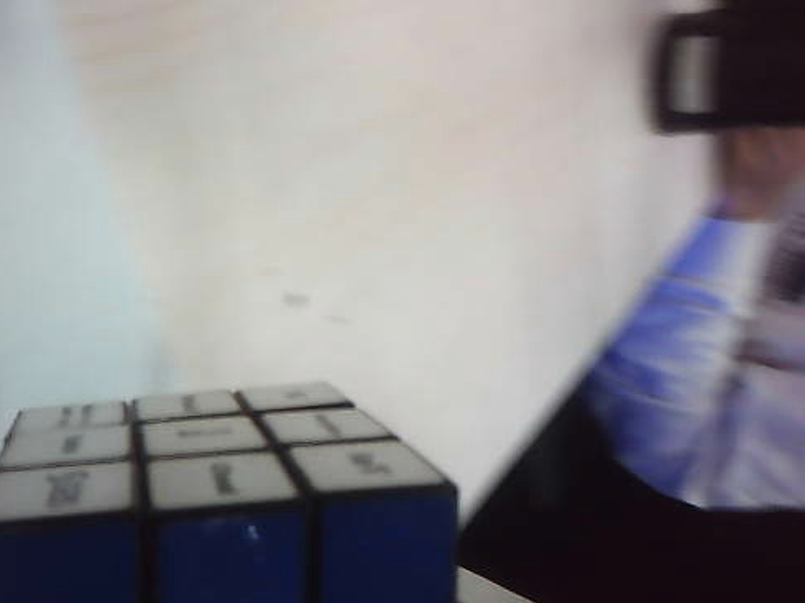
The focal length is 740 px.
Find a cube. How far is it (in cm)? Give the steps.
Pixel: (386, 508)
Edge pixels: (317, 543), (456, 525)
Span in pixels = √((456 − 317)² + (543 − 525)²) = 140 px
Actual span ≈ 1.7 cm
Distance = focal length × actual span ÷ span in pixels = 740 × 1.7 ÷ 140 = 9.0 cm
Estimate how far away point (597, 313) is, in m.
0.443
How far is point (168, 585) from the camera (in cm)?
8.2
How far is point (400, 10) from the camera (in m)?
0.261
